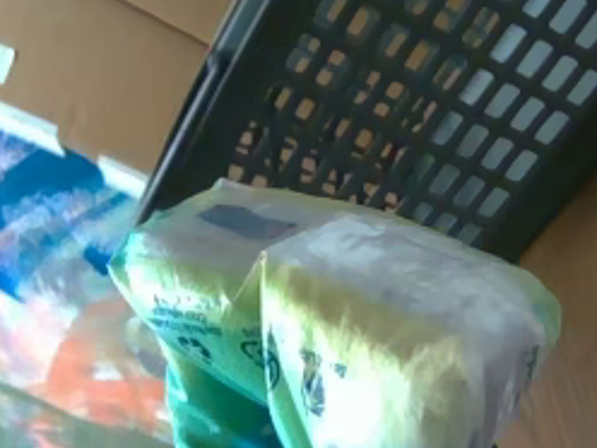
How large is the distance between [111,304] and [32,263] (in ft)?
0.411

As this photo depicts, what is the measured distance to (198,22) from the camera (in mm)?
967

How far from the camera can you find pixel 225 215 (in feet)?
0.330

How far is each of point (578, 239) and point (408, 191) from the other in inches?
5.05

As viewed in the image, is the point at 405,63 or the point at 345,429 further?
the point at 405,63

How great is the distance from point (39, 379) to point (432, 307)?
1.256 meters

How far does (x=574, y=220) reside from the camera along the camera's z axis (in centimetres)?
56.9

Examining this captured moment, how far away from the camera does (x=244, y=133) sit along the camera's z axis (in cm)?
53.0

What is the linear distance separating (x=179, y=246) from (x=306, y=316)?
2.2cm

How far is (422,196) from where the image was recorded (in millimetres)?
573

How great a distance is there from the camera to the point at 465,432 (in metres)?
0.071

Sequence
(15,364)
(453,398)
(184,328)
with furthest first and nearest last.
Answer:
(15,364), (184,328), (453,398)

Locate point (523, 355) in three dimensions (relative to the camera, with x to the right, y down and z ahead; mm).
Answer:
(23, 13, 79)

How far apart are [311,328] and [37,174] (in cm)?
105.6

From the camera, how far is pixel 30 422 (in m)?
1.288

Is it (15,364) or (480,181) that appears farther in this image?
(15,364)

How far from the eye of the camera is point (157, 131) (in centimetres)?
104.0

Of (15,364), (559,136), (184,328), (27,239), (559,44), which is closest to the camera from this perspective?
(184,328)

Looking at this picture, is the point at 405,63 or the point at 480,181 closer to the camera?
the point at 405,63

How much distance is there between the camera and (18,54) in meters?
0.993

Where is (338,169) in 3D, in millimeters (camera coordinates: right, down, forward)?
(29, -39, 554)

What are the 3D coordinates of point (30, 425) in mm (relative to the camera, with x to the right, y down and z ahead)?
(-424, 319, 1291)

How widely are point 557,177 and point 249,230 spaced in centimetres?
51.2
